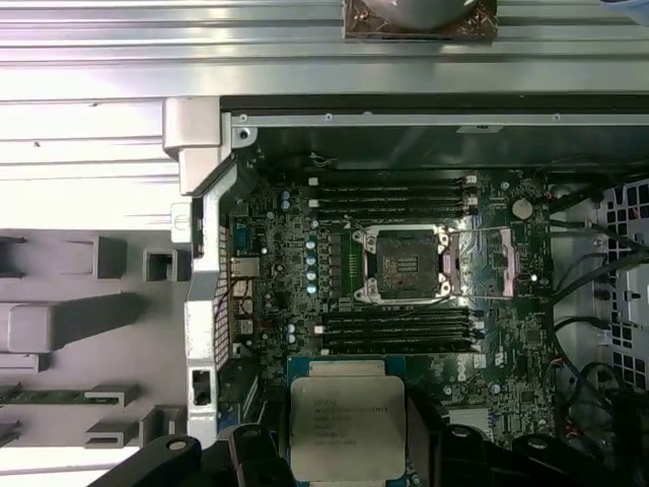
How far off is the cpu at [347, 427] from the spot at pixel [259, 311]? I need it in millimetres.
240 millimetres
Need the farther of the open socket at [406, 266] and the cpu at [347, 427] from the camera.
The open socket
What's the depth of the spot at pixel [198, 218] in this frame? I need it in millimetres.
247 millimetres
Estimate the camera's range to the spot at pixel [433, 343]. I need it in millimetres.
381 millimetres
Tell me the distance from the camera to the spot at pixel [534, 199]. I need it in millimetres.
390 millimetres
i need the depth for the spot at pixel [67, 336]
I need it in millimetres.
268 millimetres
